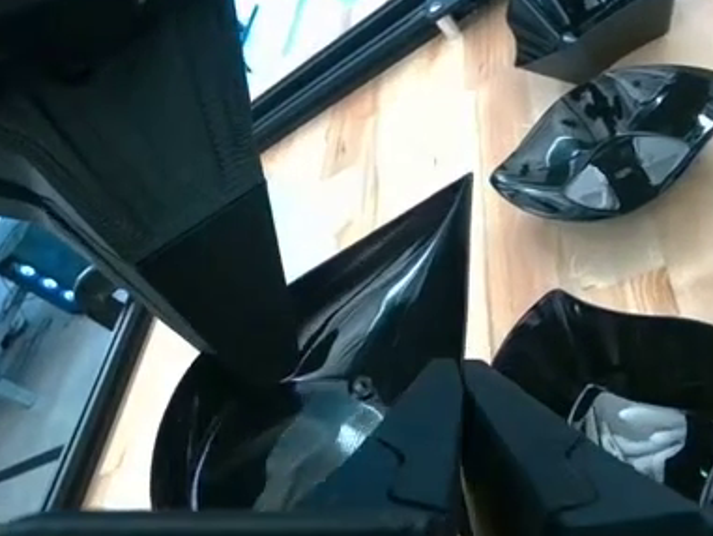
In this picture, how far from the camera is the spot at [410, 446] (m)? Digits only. 0.071
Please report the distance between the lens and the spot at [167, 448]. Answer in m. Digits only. 0.134
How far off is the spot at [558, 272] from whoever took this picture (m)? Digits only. 0.259
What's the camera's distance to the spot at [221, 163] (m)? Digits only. 0.119
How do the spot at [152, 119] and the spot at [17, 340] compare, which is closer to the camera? spot at [152, 119]
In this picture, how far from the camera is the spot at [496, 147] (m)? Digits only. 0.342
